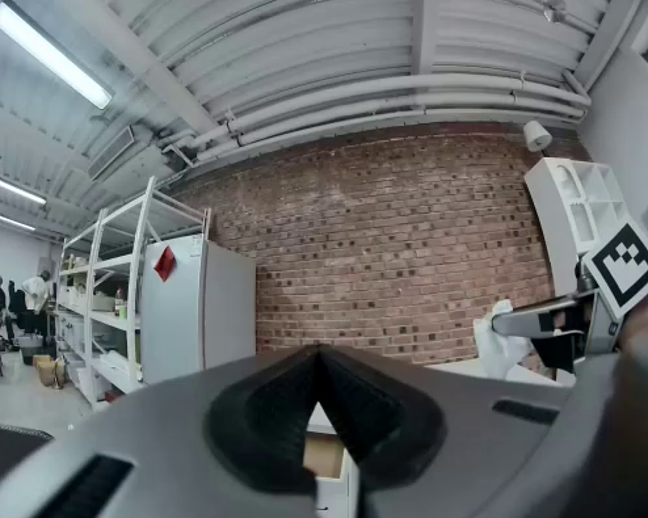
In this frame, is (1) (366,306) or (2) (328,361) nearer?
(2) (328,361)

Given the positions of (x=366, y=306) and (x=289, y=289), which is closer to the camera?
(x=366, y=306)

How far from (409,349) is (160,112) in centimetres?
292.3

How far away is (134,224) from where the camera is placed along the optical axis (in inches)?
54.02

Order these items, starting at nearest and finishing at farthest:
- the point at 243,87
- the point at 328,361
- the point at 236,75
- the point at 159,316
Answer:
the point at 328,361 < the point at 159,316 < the point at 236,75 < the point at 243,87

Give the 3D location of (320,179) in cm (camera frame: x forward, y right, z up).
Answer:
(150.6, -2.3, 64.1)

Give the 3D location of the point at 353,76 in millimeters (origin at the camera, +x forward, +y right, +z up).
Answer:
(1298, 269, 1545)

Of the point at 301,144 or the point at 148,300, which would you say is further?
the point at 301,144

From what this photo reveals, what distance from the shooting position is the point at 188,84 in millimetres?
1118

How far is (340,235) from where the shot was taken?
1.384 meters

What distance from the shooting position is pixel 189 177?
1904mm

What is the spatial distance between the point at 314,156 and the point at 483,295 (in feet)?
5.423

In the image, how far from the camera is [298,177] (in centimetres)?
155.6

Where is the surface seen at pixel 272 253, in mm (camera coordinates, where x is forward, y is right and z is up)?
(1474, -395, 39)

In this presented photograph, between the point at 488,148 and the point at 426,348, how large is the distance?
5.376ft

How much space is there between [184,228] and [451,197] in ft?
7.458

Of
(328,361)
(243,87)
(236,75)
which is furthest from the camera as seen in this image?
(243,87)

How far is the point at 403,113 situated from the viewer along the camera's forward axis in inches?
50.15

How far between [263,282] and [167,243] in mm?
716

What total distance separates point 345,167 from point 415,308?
1.162 meters

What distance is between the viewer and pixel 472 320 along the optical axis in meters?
1.084

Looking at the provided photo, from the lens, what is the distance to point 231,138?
59.27 inches

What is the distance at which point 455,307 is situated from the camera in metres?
1.126
